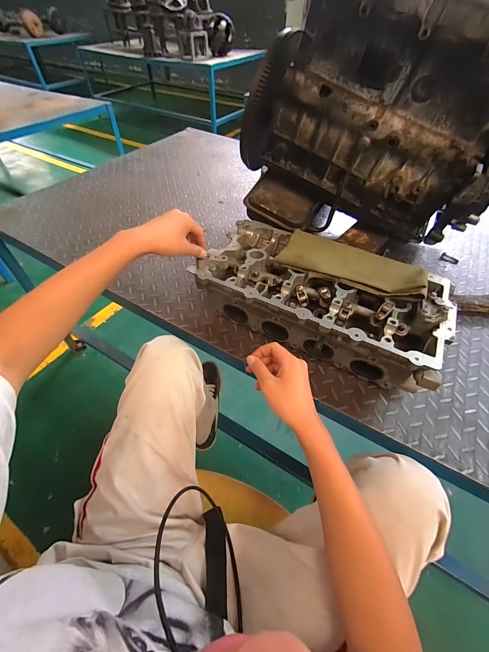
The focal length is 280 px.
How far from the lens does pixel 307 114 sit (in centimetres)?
68.0

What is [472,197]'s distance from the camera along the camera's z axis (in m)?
0.59

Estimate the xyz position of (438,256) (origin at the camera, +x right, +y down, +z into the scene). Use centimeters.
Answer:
(55.6, -20.1, 81.3)

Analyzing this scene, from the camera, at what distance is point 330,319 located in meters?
0.46

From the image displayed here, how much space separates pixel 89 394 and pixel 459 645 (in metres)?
1.49

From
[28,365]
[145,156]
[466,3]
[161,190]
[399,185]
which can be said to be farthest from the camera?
[145,156]

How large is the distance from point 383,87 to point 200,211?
567 mm

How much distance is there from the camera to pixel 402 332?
47.6 cm

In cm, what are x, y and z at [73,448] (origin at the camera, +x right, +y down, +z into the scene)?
(-67.1, 48.0, 109.5)

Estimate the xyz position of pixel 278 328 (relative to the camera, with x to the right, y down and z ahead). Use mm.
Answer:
(68, 4, 564)

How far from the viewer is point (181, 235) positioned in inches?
17.46

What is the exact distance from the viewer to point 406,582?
1.082 ft

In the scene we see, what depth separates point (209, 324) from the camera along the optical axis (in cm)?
61.9

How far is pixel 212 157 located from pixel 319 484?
130.2cm

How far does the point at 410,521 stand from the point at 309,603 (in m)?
0.16

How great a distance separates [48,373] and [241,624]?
1287mm

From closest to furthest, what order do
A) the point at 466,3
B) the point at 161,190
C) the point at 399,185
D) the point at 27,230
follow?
the point at 466,3, the point at 399,185, the point at 27,230, the point at 161,190

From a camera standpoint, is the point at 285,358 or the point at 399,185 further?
the point at 399,185

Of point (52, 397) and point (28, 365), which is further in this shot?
point (52, 397)

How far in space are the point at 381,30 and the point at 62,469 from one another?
5.034 ft

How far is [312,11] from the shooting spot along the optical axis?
569mm

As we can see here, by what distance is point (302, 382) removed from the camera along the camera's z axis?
0.37m

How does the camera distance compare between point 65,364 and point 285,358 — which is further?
point 65,364
